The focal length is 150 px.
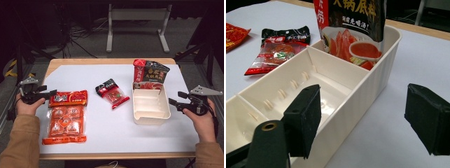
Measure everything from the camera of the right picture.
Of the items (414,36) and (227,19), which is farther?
(227,19)

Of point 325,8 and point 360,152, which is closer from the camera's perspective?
point 360,152

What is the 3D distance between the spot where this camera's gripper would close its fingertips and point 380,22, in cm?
8.1

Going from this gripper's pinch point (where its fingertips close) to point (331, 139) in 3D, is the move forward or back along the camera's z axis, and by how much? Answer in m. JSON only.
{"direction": "forward", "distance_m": 0.036}

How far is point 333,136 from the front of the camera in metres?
0.149

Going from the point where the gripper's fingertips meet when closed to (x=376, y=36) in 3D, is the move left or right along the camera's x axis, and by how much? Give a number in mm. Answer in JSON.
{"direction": "right", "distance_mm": 24}

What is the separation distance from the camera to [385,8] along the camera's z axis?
14.5cm

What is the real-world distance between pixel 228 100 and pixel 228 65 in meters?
0.184

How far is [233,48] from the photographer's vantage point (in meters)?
0.390

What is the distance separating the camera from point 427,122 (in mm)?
73

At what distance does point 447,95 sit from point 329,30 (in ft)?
0.693

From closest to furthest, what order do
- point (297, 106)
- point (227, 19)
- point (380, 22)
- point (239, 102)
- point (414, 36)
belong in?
1. point (297, 106)
2. point (380, 22)
3. point (239, 102)
4. point (414, 36)
5. point (227, 19)

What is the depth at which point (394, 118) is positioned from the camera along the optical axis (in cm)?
21.3

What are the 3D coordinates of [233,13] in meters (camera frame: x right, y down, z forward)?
(-0.355, -0.243, 0.547)

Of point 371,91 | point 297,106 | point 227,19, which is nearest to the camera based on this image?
point 297,106

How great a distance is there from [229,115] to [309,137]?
0.562ft

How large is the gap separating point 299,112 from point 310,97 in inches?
0.61

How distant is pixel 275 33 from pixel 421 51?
1.126 feet

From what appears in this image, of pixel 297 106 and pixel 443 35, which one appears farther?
pixel 443 35

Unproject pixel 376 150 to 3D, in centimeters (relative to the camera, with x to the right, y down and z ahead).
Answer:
(4.9, 8.4, 18.6)

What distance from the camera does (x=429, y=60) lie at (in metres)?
0.287

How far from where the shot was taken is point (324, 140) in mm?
134

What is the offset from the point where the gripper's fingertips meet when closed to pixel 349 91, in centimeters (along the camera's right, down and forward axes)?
(0.1, 0.5, 13.9)

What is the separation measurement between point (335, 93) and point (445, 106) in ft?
0.636

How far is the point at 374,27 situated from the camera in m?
0.160

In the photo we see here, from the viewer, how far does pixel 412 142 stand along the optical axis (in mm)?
187

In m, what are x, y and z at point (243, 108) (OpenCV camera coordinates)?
(-0.124, 0.032, 0.211)
